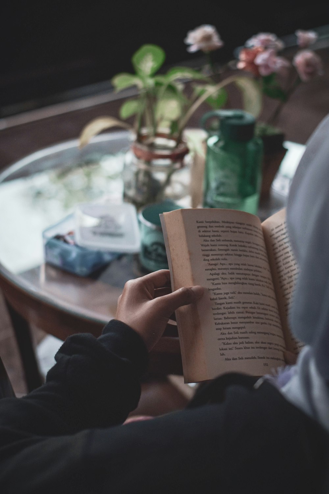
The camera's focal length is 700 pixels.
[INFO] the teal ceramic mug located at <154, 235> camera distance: 106.4 cm.
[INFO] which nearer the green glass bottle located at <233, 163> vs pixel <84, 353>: Pixel <84, 353>.
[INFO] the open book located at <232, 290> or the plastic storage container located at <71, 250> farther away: The plastic storage container.
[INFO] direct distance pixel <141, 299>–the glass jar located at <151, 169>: 37.2 cm.
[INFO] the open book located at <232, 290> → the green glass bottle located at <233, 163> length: 37.7 cm.
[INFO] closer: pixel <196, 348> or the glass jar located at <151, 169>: Pixel <196, 348>.
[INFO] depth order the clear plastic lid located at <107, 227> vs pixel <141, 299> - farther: The clear plastic lid located at <107, 227>.
